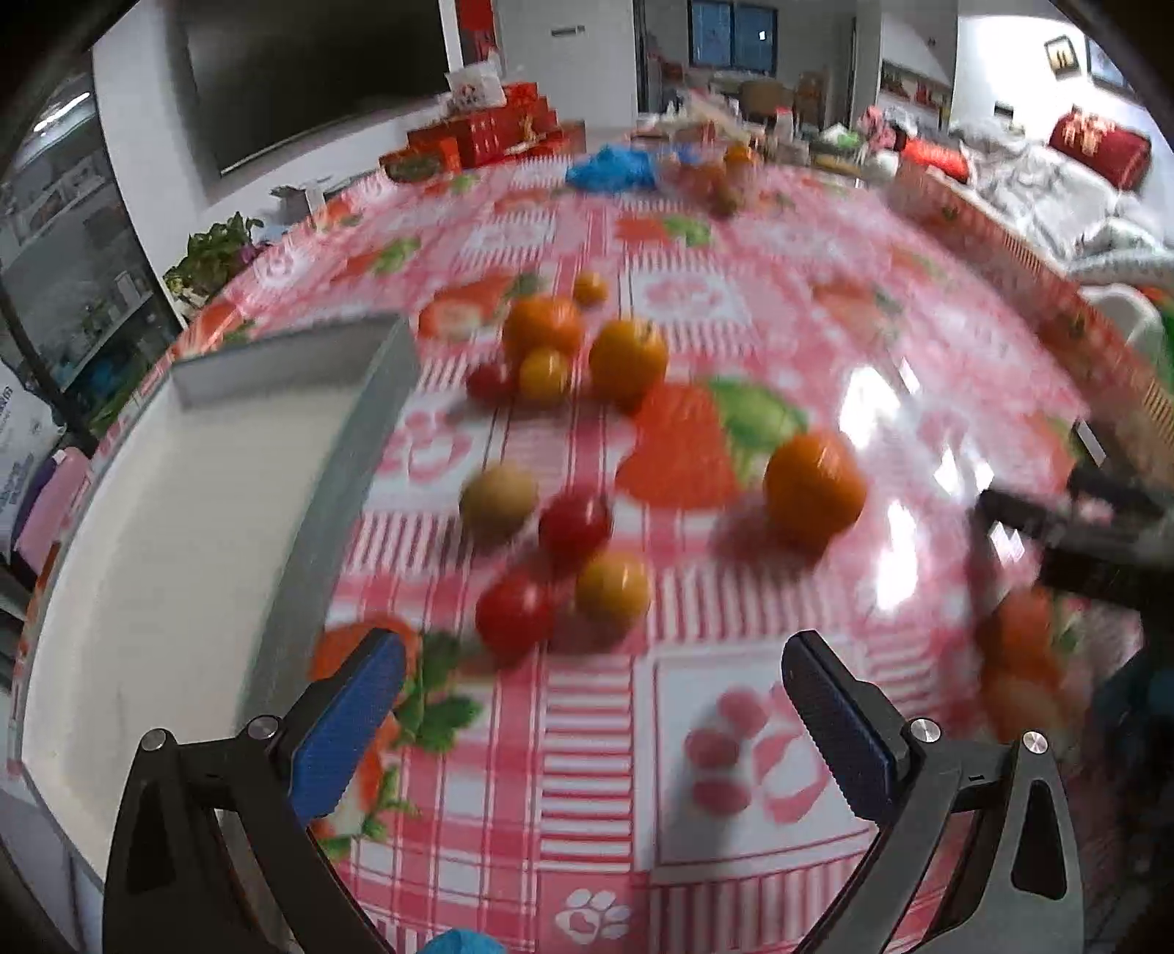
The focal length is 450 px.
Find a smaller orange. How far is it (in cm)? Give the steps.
Location: (544, 372)
Edges: (518, 376), (570, 376)
Apparent size = 570 - 518 = 52 px
Real size: about 2.2 cm
Distance from the camera = focal length * real size / apparent size = 450 * 2.2 / 52 = 19.0 cm
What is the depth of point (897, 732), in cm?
6.1
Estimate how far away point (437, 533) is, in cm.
16.2
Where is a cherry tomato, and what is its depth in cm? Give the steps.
Location: (577, 521)
Edges: (545, 550), (605, 498)
Apparent size = sqrt((605 - 545)^2 + (550 - 498)^2) = 79 px
Real size: about 2.6 cm
Distance from the camera = focal length * real size / apparent size = 450 * 2.6 / 79 = 14.8 cm
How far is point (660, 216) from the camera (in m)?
0.35
